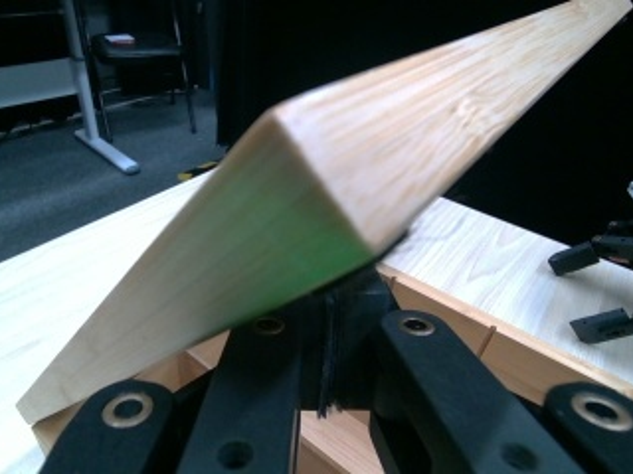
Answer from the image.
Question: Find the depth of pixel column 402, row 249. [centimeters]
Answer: 46.3 centimeters

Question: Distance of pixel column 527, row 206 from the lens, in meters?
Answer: 1.015 meters

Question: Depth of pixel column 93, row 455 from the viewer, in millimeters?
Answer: 48 millimeters

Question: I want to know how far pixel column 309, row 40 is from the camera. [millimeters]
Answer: 1280 millimeters

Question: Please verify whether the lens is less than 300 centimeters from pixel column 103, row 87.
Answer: Yes

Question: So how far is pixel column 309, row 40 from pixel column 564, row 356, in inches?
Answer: 48.1 inches

